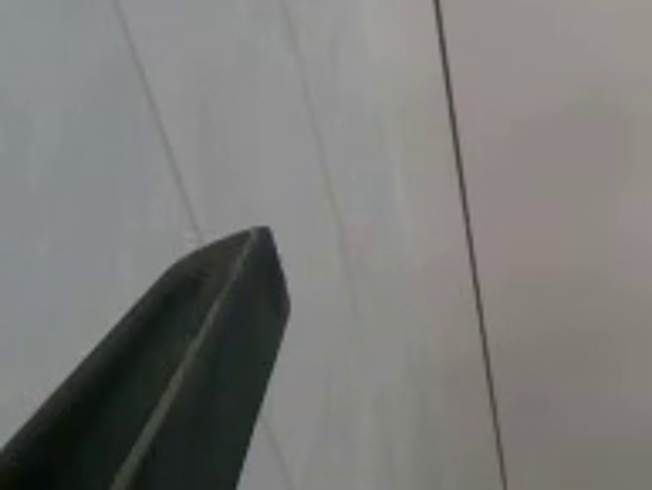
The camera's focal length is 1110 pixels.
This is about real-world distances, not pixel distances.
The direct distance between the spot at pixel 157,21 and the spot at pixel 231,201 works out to 0.067 m.
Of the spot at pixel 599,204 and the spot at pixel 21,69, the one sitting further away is the spot at pixel 599,204.
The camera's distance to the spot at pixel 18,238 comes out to 0.260 m.
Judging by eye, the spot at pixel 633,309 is 0.603 m from the camera.
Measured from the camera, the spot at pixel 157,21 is 0.317 m away.
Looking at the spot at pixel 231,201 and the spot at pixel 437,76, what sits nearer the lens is the spot at pixel 231,201.
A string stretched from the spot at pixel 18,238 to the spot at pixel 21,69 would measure 0.036 m.
